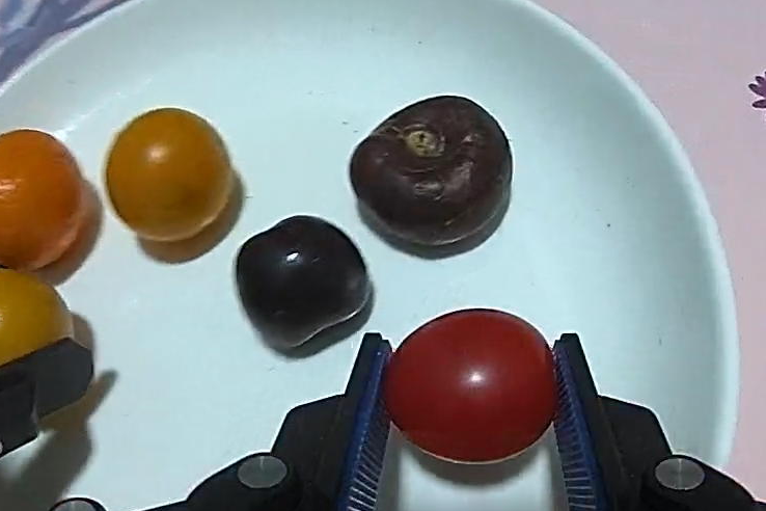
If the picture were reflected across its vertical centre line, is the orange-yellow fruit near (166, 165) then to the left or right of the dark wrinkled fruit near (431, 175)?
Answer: right
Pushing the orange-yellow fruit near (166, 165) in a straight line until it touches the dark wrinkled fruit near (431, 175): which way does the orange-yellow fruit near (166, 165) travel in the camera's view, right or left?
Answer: right
